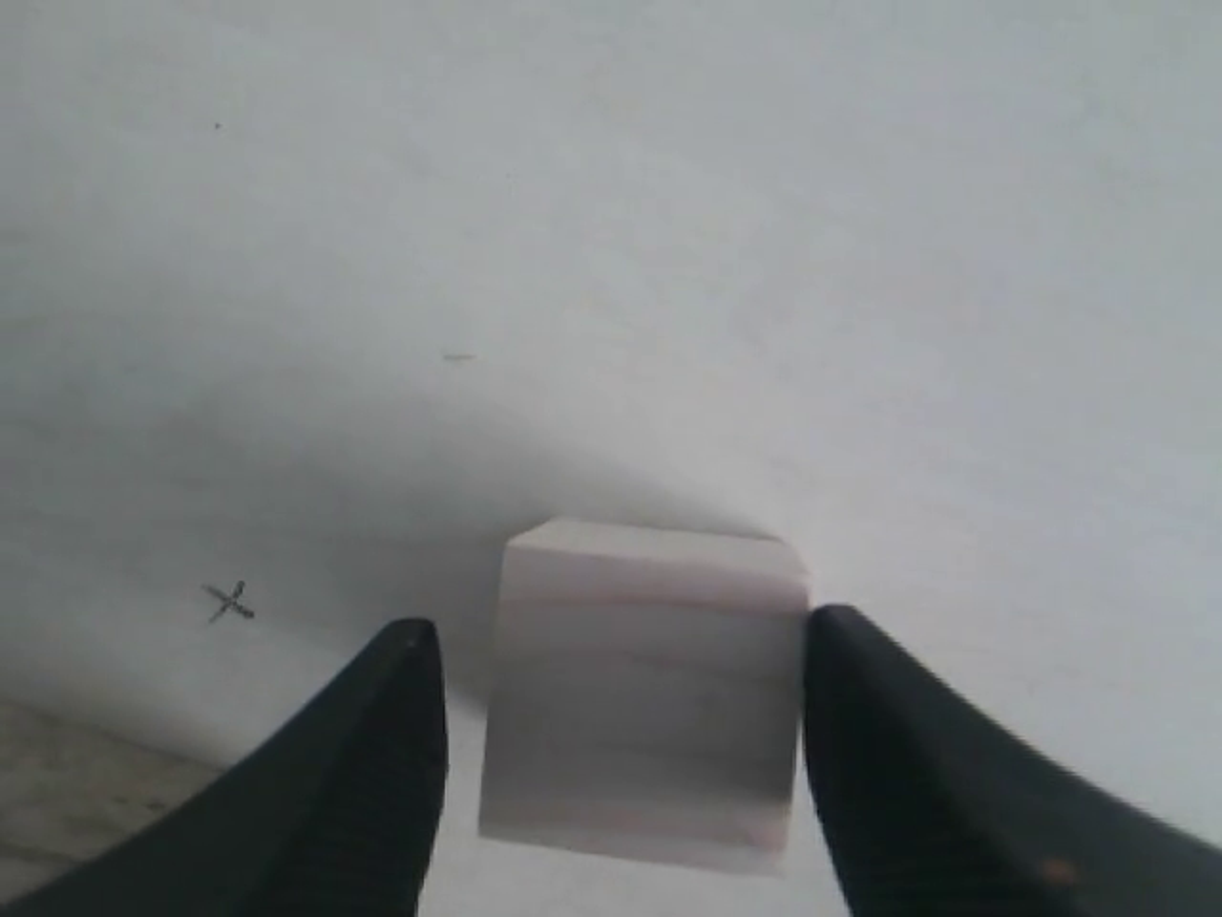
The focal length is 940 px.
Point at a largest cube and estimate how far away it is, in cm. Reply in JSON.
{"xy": [642, 715], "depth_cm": 12.1}
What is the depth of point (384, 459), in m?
0.17
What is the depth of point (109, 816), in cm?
14.7
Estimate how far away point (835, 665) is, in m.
0.11
